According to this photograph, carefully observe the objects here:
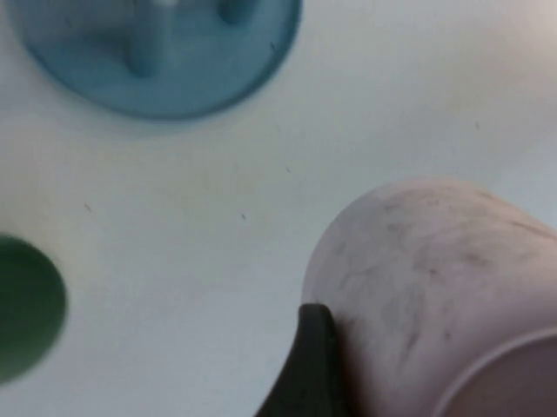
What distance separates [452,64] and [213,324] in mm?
278

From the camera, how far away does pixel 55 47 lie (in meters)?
0.336

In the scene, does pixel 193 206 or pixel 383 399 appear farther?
pixel 193 206

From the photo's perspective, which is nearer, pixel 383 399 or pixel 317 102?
pixel 383 399

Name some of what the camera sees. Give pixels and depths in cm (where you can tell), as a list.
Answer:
- stand [157,52]: 34.5 cm
- cup [434,287]

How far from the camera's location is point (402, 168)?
410mm

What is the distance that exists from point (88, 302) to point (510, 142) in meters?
0.352

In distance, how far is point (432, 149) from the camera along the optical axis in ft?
1.377

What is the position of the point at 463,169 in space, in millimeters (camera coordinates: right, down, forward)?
(151, -41, 428)

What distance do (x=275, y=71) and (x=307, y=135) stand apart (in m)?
0.050

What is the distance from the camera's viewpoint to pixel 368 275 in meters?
0.114

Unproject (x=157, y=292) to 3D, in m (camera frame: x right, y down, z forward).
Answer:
(-0.078, 0.047, 0.347)

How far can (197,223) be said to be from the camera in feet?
1.173

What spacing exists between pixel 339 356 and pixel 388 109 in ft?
1.132

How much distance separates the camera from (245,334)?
0.365 metres

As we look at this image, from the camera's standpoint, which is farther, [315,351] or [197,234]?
[197,234]

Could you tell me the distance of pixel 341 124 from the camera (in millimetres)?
395

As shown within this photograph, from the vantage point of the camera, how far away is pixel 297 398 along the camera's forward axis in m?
0.078
